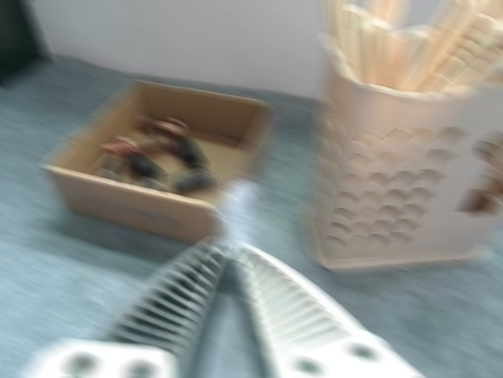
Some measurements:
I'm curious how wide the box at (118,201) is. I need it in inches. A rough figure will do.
About 6 inches, judging by the image.
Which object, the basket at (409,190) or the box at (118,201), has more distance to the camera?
The box, I'd say.
